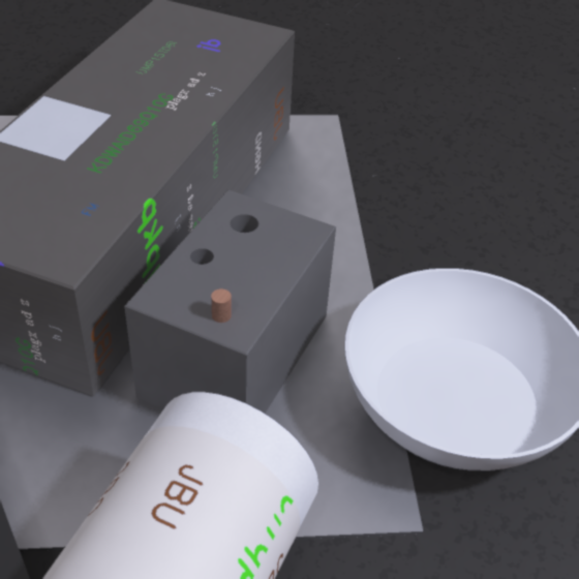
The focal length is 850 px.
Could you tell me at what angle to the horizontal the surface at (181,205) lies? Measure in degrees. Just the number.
90
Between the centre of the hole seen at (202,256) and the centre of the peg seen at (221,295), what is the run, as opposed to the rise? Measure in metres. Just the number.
0.032
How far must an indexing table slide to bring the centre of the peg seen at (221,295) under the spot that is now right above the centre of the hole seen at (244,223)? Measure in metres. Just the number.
0.052
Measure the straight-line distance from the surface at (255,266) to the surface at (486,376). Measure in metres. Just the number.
0.107
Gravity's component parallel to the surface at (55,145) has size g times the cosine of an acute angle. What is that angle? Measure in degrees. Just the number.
90
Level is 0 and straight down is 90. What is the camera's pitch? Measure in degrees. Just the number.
44
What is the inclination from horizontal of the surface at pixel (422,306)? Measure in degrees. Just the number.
58
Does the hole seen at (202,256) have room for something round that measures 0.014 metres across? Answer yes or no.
no
